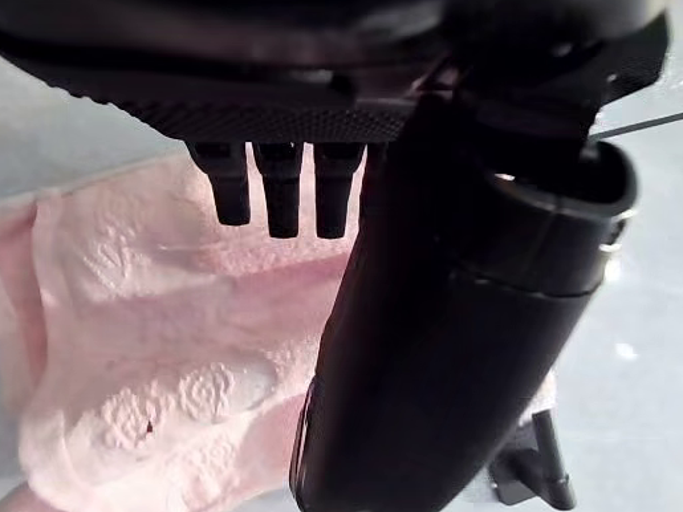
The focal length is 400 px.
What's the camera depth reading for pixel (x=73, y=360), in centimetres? 23.0
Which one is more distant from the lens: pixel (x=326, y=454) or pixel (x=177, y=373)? pixel (x=177, y=373)
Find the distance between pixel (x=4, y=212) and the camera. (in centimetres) 26.3
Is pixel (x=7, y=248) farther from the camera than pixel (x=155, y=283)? yes
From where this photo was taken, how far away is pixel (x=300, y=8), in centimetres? 4.3
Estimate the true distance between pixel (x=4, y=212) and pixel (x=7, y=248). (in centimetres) 2.3
